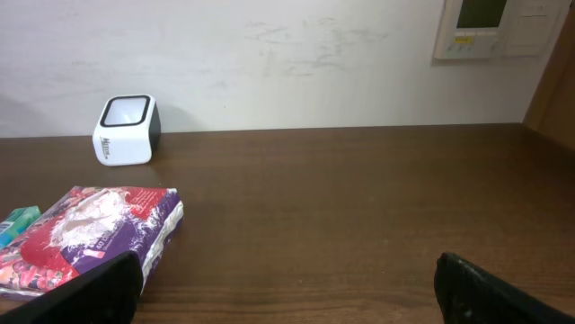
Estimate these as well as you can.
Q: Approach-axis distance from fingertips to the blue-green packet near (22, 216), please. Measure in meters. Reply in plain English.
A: Along the gripper's pointing direction, the blue-green packet near (22, 216) lies ahead of the fingertips by 0.177 m.
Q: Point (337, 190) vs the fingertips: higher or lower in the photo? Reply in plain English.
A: In the photo, point (337, 190) appears higher than the fingertips.
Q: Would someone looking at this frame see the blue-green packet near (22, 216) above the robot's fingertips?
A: Yes.
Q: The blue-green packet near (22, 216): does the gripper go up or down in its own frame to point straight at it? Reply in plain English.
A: To aim directly at the blue-green packet near (22, 216), the end effector must shift, in its own frame, down.
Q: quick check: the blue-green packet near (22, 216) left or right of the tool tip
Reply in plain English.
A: In this image, the blue-green packet near (22, 216) sits on the gripper's left.
